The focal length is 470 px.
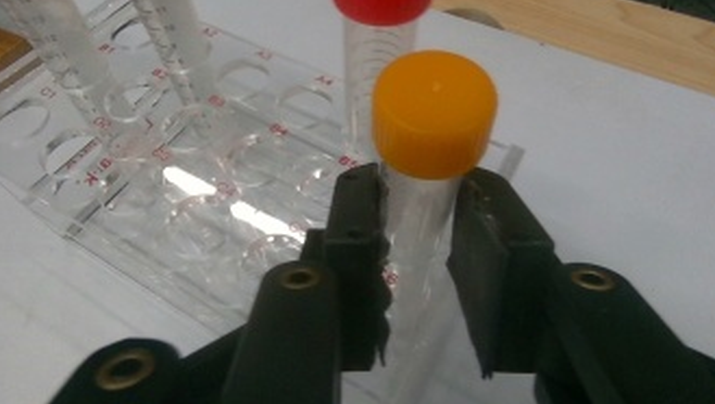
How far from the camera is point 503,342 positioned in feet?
0.260

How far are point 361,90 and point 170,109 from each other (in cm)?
7.9

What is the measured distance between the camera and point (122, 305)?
0.610 ft

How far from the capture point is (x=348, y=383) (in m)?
0.167

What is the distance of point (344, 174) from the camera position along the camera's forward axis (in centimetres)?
9.7

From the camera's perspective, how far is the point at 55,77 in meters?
0.149

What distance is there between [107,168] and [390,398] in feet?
0.379

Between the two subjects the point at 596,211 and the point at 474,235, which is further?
the point at 596,211

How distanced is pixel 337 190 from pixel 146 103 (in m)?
0.088

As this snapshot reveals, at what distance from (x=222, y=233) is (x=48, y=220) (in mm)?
142

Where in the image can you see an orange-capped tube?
(433,116)

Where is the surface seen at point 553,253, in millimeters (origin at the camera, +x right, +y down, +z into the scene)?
(30, 8, 73)

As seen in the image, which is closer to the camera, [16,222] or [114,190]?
[114,190]

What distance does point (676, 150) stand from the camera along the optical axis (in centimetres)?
21.7

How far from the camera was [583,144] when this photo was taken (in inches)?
8.69

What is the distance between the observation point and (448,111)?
60 millimetres

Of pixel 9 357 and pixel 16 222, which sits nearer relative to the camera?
pixel 9 357

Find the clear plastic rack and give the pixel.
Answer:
(74, 190)

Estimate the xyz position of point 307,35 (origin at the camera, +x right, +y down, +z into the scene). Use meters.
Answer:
(-0.028, -0.095, 0.267)
